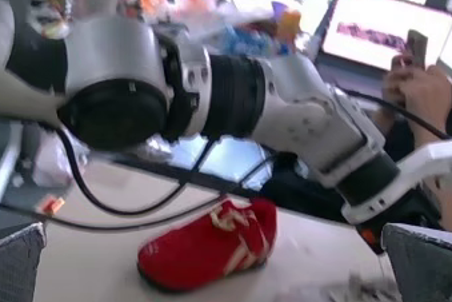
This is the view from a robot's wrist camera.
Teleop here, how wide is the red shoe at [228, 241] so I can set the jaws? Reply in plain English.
That'd be about 0.067 m.

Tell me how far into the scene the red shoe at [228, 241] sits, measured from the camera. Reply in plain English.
The red shoe at [228, 241] sits about 0.519 m away.

